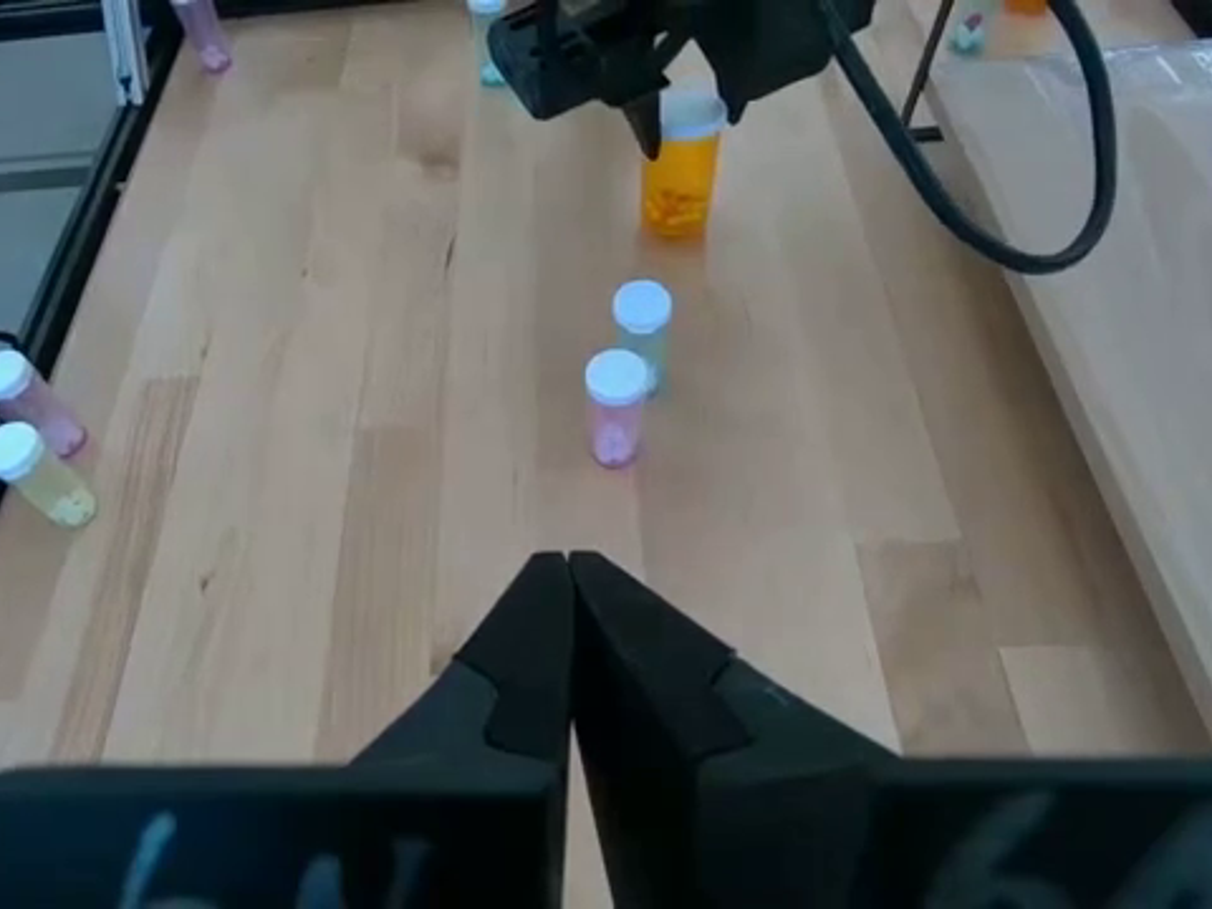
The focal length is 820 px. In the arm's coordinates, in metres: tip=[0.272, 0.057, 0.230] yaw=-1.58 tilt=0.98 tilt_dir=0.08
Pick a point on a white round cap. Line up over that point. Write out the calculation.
White round cap: at (13, 445)
Going straight down, the gripper lands at: (609, 857)
Gap right in the picture ≈ -0.256 m
Gap up in the picture ≈ 0.162 m
Picture right, in the arm's axes = (cos(yaw), sin(yaw)) = (cos(-1.58), sin(-1.58)) = (-0.009, -1.000)
Picture up, in the arm's axes = (-sin(yaw), cos(yaw)) = (1.000, -0.009)
Move = gap right * picture right + gap up * picture up = -0.256 * (-0.009, -1.000) + 0.162 * (1.000, -0.009) = (0.164, 0.255) m
Target = tip + move = (0.272, 0.057) + (0.164, 0.255) = (0.436, 0.312) m
Length of the move = sqrt(0.164^2 + 0.255^2) = 0.303 m
Already lined up (within 0.02 m)? 0.303 >= 0.02, so no
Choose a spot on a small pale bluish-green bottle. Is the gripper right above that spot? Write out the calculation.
Small pale bluish-green bottle: at (642, 304)
Going straight down, the gripper lands at: (609, 857)
Gap right in the picture ≈ 0.031 m
Gap up in the picture ≈ 0.219 m
Picture right, in the arm's axes = (cos(yaw), sin(yaw)) = (cos(-1.58), sin(-1.58)) = (-0.009, -1.000)
Picture up, in the arm's axes = (-sin(yaw), cos(yaw)) = (1.000, -0.009)
Move = gap right * picture right + gap up * picture up = 0.031 * (-0.009, -1.000) + 0.219 * (1.000, -0.009) = (0.219, -0.033) m
Target = tip + move = (0.272, 0.057) + (0.219, -0.033) = (0.491, 0.024) m
Length of the move = sqrt(0.219^2 + (-0.033)^2) = 0.221 m
Lined up (within 0.02 m)? 0.221 >= 0.02, so no
